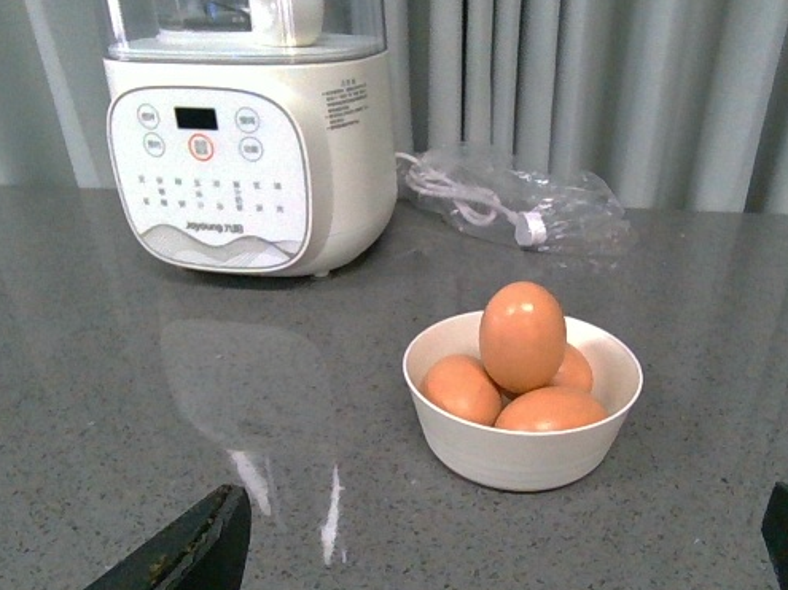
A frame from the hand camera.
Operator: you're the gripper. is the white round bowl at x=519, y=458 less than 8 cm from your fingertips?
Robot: No
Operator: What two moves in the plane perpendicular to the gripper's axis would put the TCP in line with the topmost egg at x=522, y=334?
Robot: Right 2.8 cm; down 6.7 cm
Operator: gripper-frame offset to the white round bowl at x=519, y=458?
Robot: Right 2.5 cm; down 10.9 cm; forward 14.7 cm
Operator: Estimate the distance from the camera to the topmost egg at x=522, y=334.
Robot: 29.5 cm
